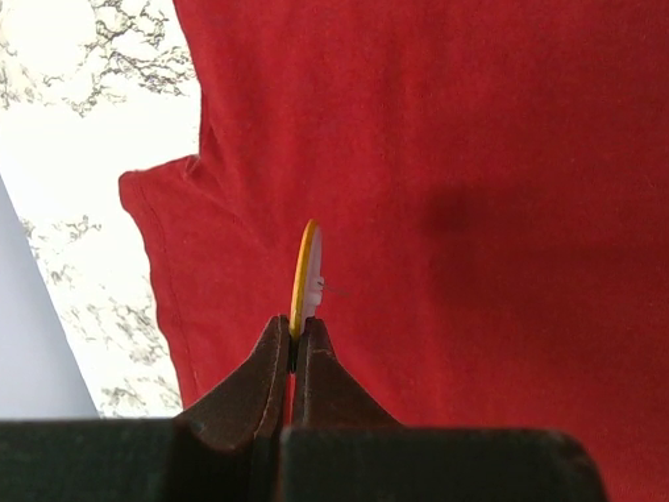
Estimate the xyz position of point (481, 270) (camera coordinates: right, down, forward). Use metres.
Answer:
(0.048, 0.007, 0.172)

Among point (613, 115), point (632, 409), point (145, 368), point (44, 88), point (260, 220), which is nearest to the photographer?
point (613, 115)

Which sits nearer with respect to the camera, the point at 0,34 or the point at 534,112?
the point at 534,112

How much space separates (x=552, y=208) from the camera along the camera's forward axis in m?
0.15

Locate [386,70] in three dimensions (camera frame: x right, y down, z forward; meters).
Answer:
(0.017, -0.058, 0.169)

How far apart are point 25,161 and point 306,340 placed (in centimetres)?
39.8

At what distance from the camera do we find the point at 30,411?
0.52 metres

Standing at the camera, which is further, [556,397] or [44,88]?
[44,88]

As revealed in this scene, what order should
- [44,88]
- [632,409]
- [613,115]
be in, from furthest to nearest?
[44,88], [632,409], [613,115]

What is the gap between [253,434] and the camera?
0.07 m

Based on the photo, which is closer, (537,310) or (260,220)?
(537,310)

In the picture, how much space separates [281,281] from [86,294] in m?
0.27

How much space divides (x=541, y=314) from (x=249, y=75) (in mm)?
141

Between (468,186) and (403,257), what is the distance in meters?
0.04

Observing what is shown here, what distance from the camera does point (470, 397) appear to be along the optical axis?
0.19 m

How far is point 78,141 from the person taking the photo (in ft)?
1.12

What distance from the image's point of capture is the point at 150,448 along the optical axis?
0.108 feet

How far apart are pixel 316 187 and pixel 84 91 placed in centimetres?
19.4

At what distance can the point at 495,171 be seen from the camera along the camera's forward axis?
0.16 m

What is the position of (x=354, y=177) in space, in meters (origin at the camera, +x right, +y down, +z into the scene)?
(0.007, -0.027, 0.192)

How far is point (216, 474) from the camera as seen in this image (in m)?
0.04

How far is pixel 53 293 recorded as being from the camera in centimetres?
49.5

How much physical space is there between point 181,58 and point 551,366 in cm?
20.4
